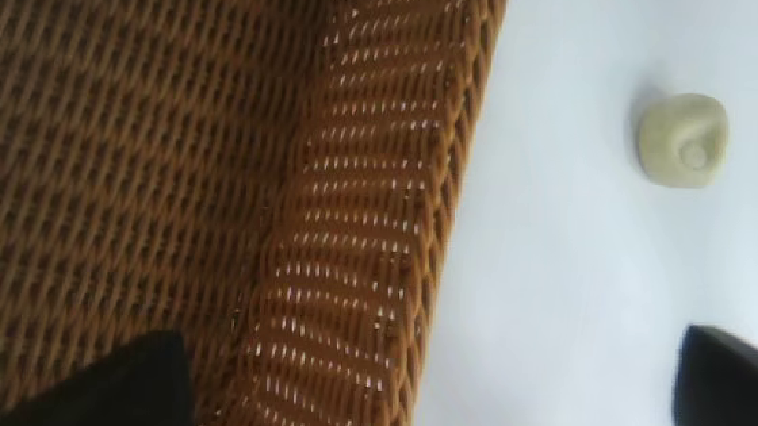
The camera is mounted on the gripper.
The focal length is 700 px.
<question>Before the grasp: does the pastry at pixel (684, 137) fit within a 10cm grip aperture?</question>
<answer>yes</answer>
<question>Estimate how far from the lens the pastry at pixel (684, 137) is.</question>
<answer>44.4cm</answer>
